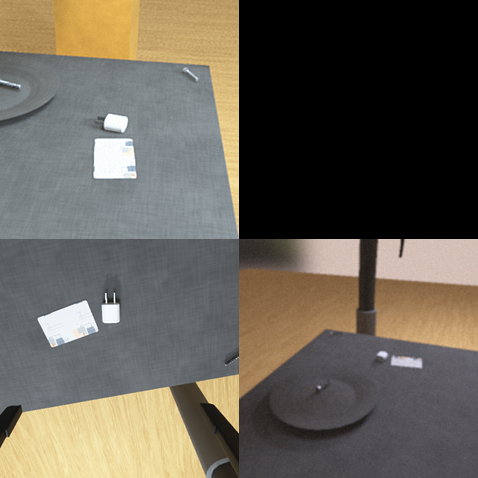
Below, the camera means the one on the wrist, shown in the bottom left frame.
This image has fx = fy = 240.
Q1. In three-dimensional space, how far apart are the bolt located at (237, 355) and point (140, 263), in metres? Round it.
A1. 0.22 m

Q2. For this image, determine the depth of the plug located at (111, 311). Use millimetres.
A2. 364 mm

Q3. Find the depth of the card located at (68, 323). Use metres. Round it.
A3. 0.39 m

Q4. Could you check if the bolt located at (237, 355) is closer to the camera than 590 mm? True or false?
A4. true

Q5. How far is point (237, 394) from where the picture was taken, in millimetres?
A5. 1256 mm

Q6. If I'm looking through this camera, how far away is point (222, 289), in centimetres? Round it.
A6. 37 cm

